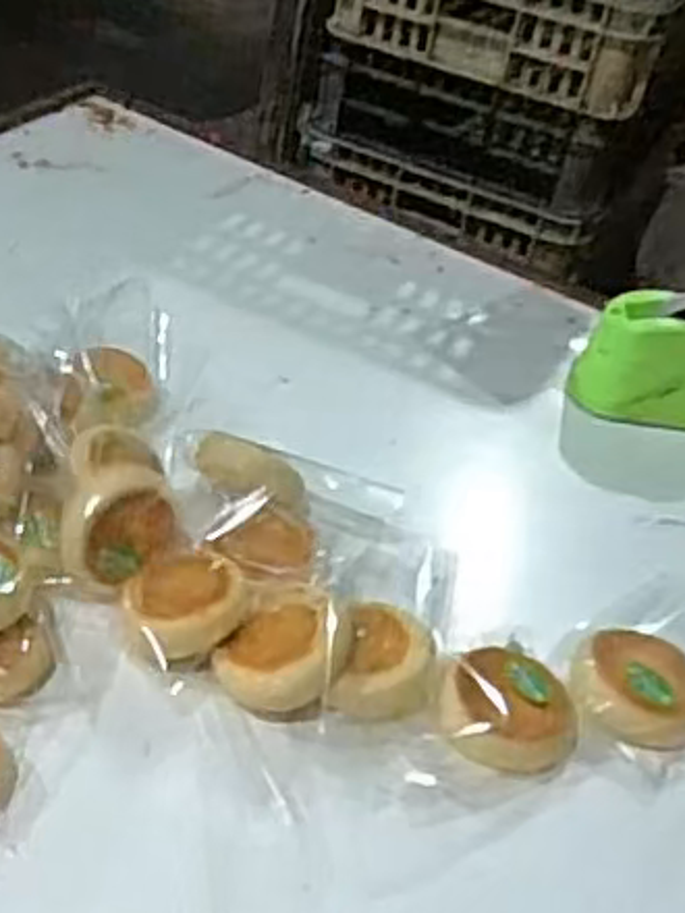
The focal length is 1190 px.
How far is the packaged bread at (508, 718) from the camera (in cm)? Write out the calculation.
Endpoints: (438, 711), (576, 712)
Real size: about 9.5 cm
Apparent size = sqrt((576 - 438)^2 + (712 - 711)^2) = 138 px
Distance from the camera = focal length * real size / apparent size = 1190 * 9.5 / 138 = 81.9 cm
